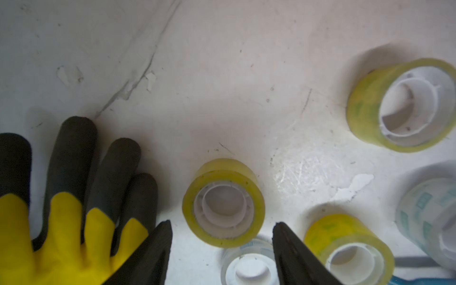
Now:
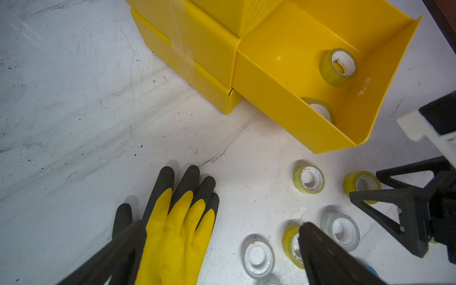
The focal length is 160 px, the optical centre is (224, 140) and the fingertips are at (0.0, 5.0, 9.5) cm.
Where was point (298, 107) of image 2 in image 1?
out of view
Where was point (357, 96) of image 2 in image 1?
out of view
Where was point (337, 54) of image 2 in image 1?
out of view
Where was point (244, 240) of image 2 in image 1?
[224, 248]
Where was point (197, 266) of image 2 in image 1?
out of view
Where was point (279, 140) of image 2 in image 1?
out of view
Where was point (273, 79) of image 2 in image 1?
out of view
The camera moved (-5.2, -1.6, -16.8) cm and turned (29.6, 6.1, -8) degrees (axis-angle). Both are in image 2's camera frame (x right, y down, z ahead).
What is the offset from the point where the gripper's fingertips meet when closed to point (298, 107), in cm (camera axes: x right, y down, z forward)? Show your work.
Match in image 1: out of view, so can't triangulate
Depth ≈ 15.6 cm
Right of the camera ≈ 7.3 cm
Down from the camera ≈ -3.0 cm
Offset = (right, down, depth) − fingertips = (7.3, -3.0, 15.6) − (0.0, 5.0, 9.5) = (7.3, -8.0, 6.1) cm
Between the fingers? no
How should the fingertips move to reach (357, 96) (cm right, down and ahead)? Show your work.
Match in image 1: out of view, so can't triangulate
Depth ≈ 19.3 cm
Right of the camera ≈ 16.0 cm
Down from the camera ≈ -5.0 cm
Offset = (right, down, depth) − fingertips = (16.0, -5.0, 19.3) − (0.0, 5.0, 9.5) = (16.0, -10.0, 9.8) cm
Between the fingers? no
